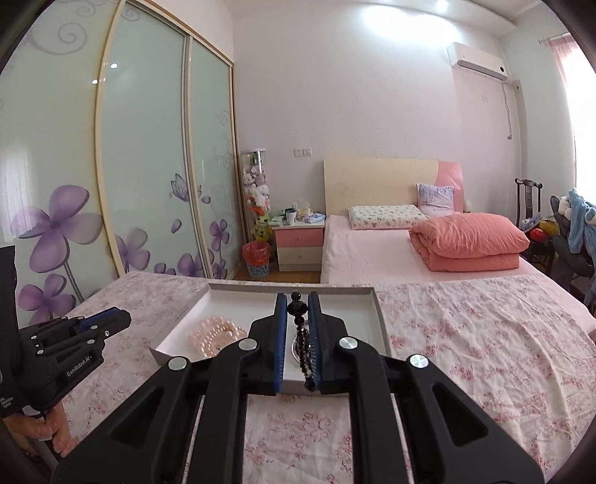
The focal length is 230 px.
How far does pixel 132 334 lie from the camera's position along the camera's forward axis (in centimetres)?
31.9

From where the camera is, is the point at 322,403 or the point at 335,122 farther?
the point at 335,122

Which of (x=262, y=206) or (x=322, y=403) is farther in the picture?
(x=262, y=206)

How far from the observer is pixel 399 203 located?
206.6 centimetres

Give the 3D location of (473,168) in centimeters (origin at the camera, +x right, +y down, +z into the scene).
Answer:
(193.1, -80.5, 188.0)

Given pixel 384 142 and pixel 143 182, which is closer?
pixel 143 182

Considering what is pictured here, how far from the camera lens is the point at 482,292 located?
1.167 feet

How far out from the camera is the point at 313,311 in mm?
100

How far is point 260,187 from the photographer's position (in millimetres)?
2128

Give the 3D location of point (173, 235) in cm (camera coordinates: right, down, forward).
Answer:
(-80.2, -4.1, 133.6)

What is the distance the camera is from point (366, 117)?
1945 mm

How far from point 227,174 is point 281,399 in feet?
6.914

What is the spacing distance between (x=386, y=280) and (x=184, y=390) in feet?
3.628

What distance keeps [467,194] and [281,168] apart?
2048 millimetres

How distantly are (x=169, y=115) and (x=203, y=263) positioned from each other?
1127 mm

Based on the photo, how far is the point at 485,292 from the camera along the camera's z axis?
0.354 m

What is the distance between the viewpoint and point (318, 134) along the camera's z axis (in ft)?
6.812
